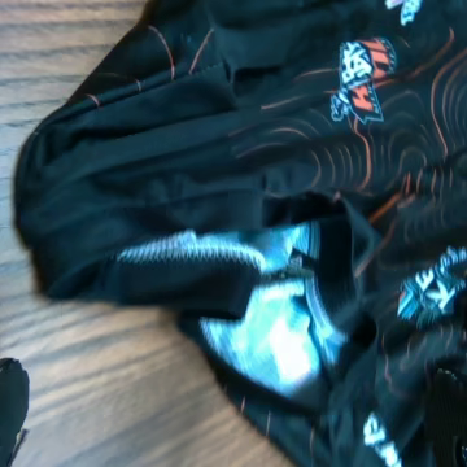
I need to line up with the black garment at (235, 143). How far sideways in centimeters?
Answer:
0.3 cm to the right
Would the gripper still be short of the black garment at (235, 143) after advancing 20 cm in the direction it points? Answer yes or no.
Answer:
no
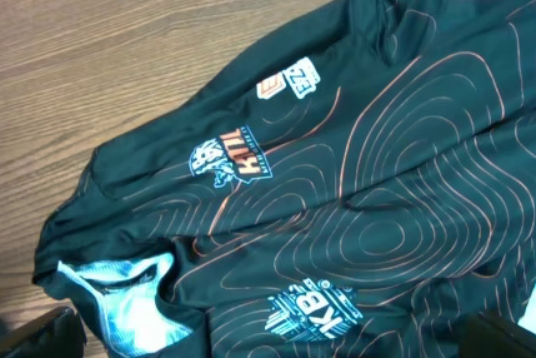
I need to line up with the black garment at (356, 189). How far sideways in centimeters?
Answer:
6.6 cm to the right
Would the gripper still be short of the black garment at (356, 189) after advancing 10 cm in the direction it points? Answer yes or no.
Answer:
yes
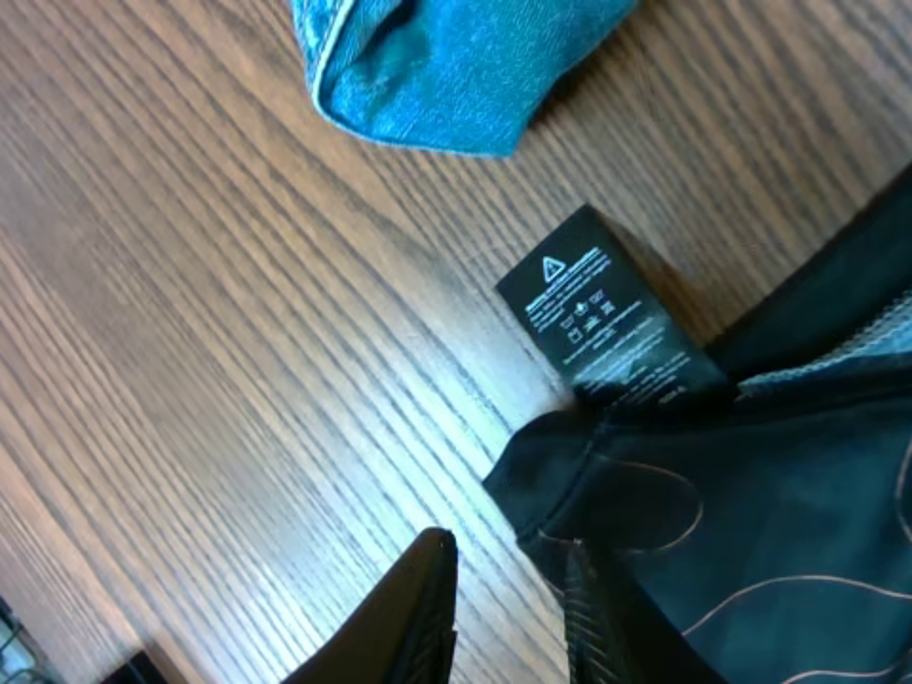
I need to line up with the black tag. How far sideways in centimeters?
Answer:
1.9 cm to the right
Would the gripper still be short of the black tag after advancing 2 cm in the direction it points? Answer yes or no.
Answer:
yes
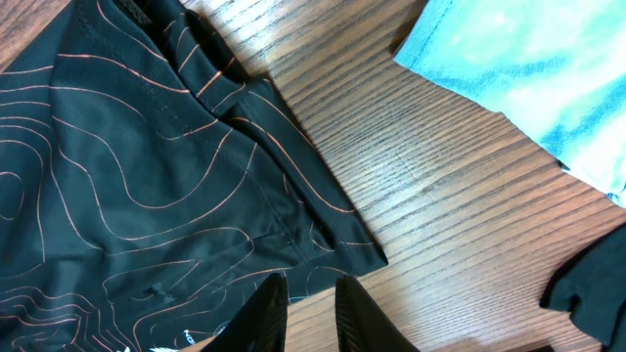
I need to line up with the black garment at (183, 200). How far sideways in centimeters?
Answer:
7.2 cm to the left
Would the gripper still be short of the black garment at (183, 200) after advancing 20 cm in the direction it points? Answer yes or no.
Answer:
no
